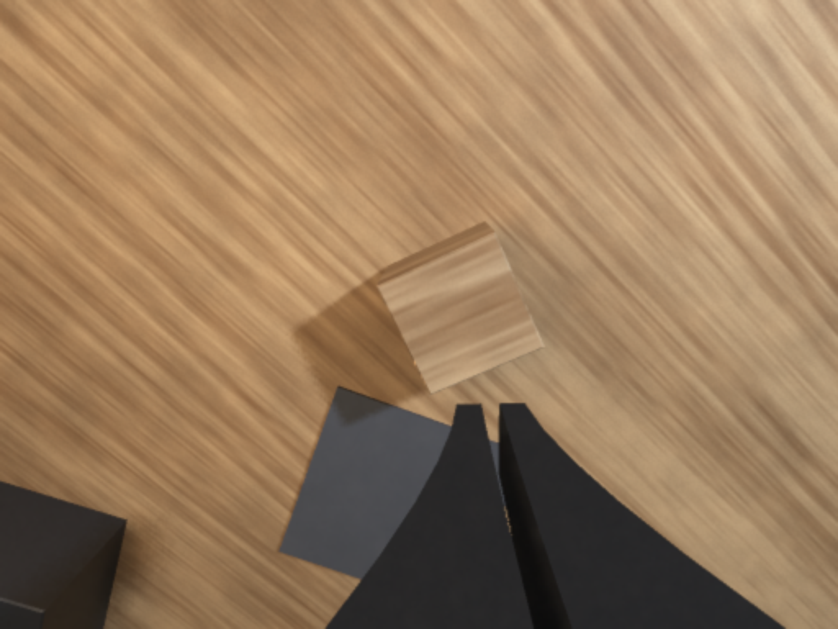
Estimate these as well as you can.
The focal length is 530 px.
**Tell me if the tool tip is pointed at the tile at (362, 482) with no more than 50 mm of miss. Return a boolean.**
False

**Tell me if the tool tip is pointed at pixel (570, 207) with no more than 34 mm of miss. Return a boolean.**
False

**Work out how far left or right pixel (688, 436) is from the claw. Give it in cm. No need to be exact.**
Should be 12 cm to the right.

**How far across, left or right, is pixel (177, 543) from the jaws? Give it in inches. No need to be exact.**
6 in to the left to line up with pixel (177, 543).

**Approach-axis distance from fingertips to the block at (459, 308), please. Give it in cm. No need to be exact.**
Approx. 9 cm.

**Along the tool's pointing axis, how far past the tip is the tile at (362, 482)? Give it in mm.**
138 mm in the pointing direction.

